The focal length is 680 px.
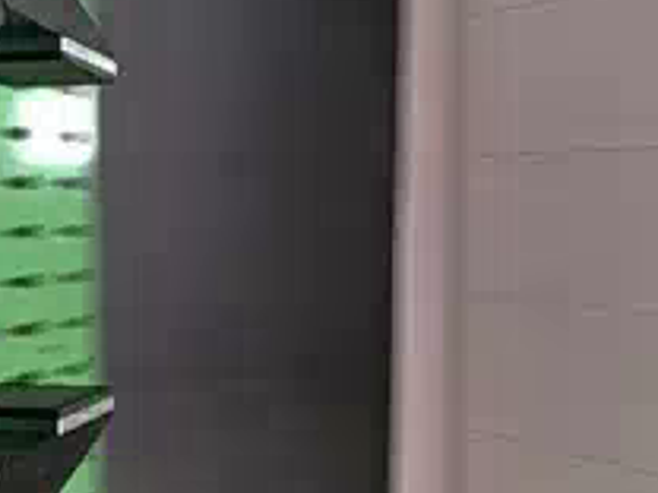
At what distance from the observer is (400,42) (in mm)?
1205

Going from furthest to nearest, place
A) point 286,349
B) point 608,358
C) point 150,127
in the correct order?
1. point 608,358
2. point 286,349
3. point 150,127

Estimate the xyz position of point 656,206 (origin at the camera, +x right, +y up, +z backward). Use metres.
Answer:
(0.582, 0.070, -1.154)

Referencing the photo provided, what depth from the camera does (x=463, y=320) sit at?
1.461 meters

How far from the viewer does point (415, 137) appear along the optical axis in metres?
1.336

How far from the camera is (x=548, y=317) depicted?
4.321 feet

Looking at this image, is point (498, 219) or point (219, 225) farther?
point (498, 219)

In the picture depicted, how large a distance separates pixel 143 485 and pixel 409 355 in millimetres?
598

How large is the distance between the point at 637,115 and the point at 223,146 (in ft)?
2.406

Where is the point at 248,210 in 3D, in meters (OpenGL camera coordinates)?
(-0.113, 0.053, -1.001)

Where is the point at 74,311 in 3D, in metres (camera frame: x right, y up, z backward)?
(-0.270, -0.069, -0.766)

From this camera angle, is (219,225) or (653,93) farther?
(653,93)

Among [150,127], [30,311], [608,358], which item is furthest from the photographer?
[608,358]

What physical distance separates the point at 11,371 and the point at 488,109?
1.012 metres

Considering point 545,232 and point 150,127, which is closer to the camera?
point 150,127

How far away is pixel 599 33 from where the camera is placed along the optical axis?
1207mm

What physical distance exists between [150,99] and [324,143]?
307 millimetres

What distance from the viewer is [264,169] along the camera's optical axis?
3.335 feet

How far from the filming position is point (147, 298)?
90.0cm

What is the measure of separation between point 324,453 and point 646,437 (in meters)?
0.587

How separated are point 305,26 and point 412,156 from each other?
15.03 inches

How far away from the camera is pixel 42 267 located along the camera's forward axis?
2.424 ft

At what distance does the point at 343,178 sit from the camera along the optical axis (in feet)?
3.714
